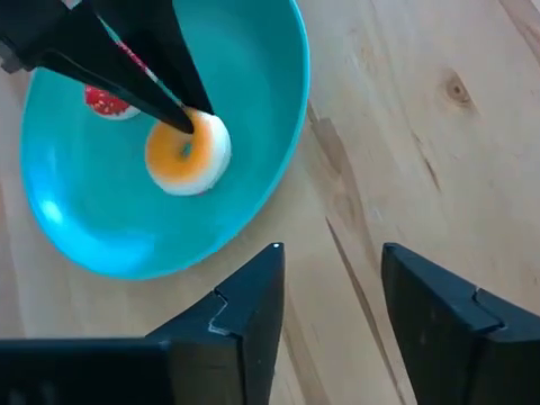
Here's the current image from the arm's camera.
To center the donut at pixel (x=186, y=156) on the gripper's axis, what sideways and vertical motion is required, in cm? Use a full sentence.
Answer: The end effector points straight at the donut at pixel (x=186, y=156) after shifting 6.9 cm left and 1.3 cm up.
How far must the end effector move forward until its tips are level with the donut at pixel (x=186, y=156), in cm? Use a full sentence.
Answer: The along-axis distance from the fingertips to the donut at pixel (x=186, y=156) works out to 8.0 cm.
